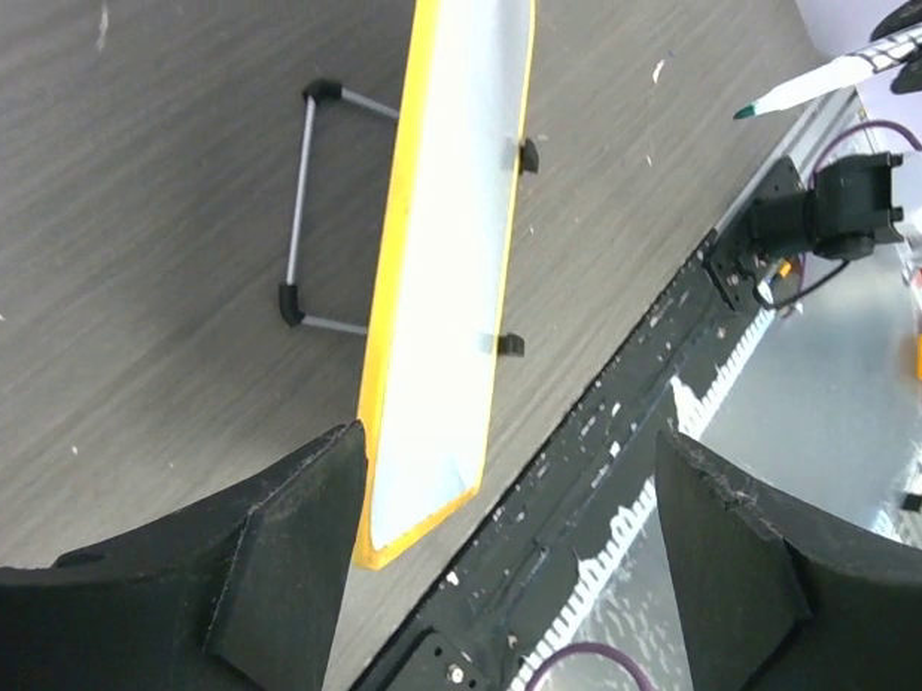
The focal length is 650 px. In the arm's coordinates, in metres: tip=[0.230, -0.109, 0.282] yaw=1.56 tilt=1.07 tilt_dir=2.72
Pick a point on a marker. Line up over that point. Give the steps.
Marker: at (888, 52)
Where the gripper would land: (400, 430)
Error right in the image ≈ 0.123 m
Error up in the image ≈ 0.119 m
Image right, in the arm's axes = (cos(yaw), sin(yaw)) = (cos(1.56), sin(1.56)) = (0.011, 1.000)
Image up, in the arm's axes = (-sin(yaw), cos(yaw)) = (-1.000, 0.011)
Move = error right * image right + error up * image up = 0.123 * (0.011, 1.000) + 0.119 * (-1.000, 0.011) = (-0.118, 0.124) m
Target = tip + move = (0.230, -0.109) + (-0.118, 0.124) = (0.112, 0.015) m
Distance to move = sqrt((-0.118)^2 + 0.124^2) = 0.171 m
Lined up before the move (within 0.02 m)? 0.171 >= 0.02, so no
